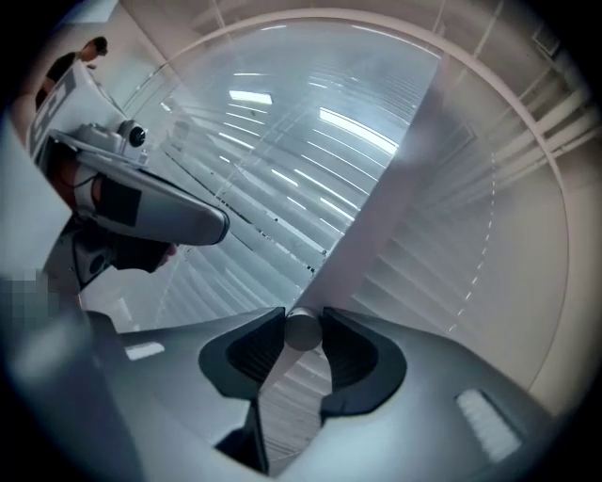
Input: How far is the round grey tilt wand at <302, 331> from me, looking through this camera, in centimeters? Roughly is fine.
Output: about 10 cm
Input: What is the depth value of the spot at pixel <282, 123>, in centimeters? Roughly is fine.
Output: about 18 cm
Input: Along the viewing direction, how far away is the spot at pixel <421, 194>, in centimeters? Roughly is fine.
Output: about 14 cm
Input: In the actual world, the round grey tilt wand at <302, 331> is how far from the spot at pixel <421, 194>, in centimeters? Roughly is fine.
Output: about 19 cm
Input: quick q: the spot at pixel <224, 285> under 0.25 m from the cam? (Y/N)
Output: Y
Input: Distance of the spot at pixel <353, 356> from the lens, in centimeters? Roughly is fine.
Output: about 6 cm
